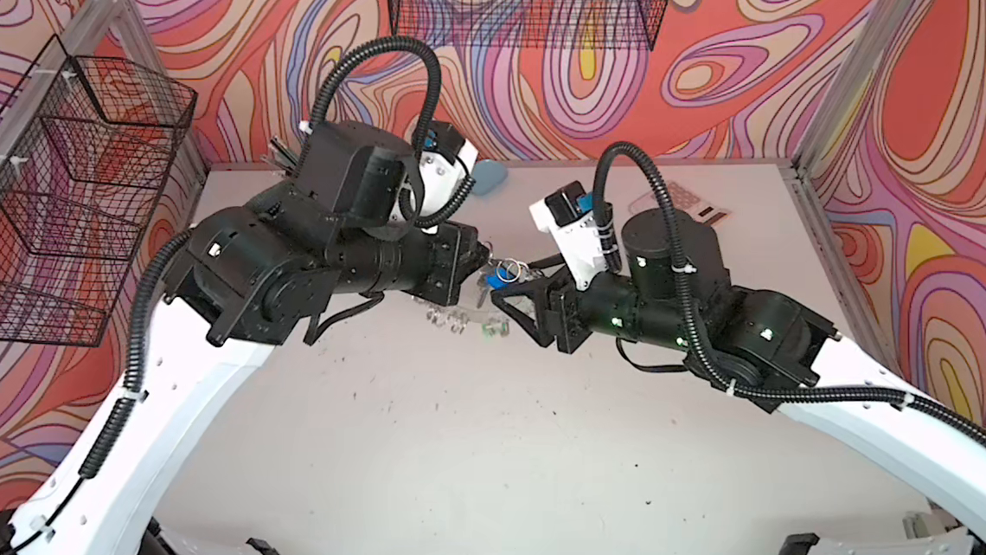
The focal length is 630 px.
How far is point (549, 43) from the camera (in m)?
1.103
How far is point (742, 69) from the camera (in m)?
1.139
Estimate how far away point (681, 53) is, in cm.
111.4
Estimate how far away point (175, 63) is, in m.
1.086
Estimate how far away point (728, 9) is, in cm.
105.0
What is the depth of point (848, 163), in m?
1.157
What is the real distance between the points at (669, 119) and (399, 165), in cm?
89.8
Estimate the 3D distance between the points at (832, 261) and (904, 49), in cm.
36.7
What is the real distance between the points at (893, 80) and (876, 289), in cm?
34.8
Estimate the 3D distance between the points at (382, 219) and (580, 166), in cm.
88.6
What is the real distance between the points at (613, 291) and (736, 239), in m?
0.656
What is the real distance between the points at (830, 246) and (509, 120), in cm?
64.7
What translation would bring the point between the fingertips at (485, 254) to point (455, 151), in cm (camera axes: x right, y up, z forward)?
-2.7, 9.1, -6.9
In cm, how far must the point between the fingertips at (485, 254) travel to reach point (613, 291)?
12.7
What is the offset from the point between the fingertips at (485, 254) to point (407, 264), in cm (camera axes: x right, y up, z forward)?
-6.2, -0.3, -11.5
